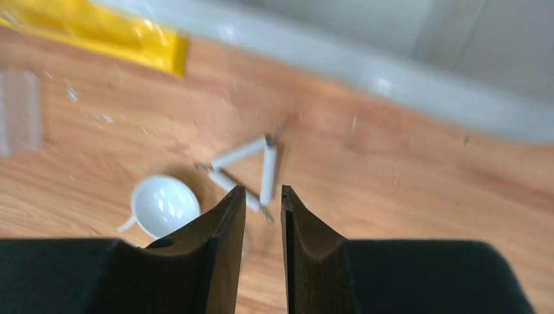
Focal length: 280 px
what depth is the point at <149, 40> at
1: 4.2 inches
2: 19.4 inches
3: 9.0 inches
3
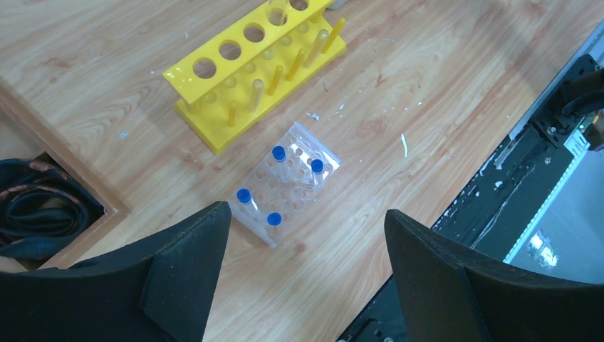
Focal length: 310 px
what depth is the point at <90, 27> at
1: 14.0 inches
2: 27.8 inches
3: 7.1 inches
1
